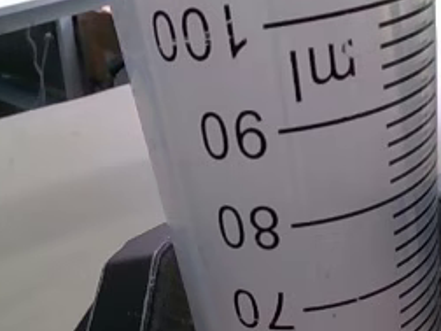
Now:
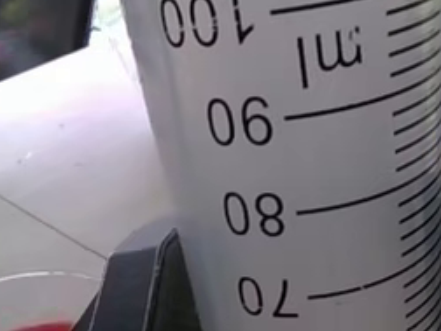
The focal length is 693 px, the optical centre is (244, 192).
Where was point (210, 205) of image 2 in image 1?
moved
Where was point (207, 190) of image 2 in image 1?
moved
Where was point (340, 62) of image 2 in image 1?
moved
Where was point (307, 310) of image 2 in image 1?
moved
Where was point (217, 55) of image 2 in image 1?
moved
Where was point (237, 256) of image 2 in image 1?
moved
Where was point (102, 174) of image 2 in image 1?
hidden
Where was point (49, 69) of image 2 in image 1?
hidden
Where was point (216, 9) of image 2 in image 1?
moved
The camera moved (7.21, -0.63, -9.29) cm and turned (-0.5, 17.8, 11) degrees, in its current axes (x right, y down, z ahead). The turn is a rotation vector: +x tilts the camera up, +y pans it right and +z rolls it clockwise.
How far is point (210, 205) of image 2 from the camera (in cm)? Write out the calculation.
Match in image 1: it moved, so can't triangulate
Depth ≈ 7.1 cm
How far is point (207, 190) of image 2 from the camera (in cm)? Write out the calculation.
Match in image 1: it moved, so can't triangulate
Depth ≈ 7.0 cm
